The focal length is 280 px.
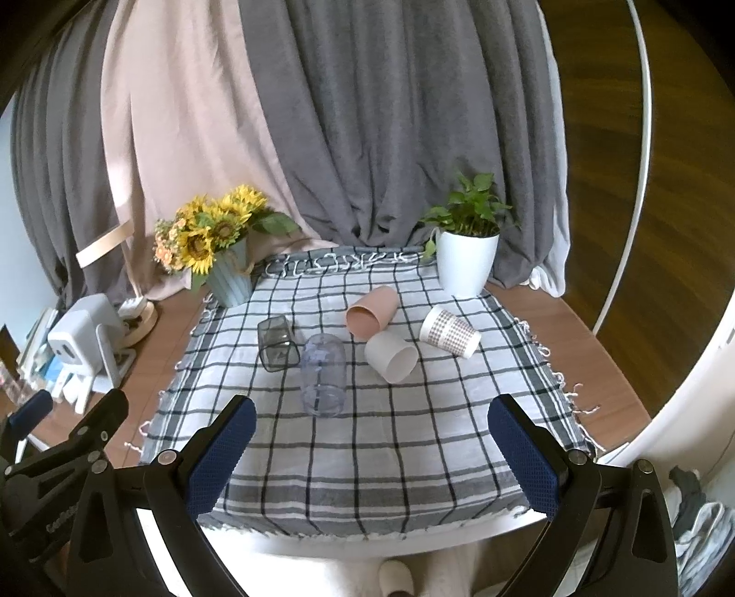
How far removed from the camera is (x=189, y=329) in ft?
1.895

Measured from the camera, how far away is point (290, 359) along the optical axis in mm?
486

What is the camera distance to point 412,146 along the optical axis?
21.07 inches

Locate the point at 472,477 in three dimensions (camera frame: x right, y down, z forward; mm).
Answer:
(128, 204, 300)

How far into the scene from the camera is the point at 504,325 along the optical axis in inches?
20.63

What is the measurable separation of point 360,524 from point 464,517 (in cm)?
14.3

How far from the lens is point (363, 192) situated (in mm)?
631

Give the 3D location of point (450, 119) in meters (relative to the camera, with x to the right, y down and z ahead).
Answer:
(0.174, -0.430, 0.495)

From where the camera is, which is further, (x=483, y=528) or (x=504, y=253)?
(x=504, y=253)

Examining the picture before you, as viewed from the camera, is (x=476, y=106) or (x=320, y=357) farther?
(x=476, y=106)

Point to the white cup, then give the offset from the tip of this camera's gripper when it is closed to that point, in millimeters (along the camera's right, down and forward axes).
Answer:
(393,356), offset (30, 21, 273)

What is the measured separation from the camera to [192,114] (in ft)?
1.440

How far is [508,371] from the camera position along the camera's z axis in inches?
17.10

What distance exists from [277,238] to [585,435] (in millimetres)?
787

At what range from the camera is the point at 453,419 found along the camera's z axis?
37.3 cm

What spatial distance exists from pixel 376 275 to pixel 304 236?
0.745 ft

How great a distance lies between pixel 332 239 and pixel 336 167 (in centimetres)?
22.2

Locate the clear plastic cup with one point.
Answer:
(322, 374)

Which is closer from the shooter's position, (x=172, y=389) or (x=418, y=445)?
(x=418, y=445)
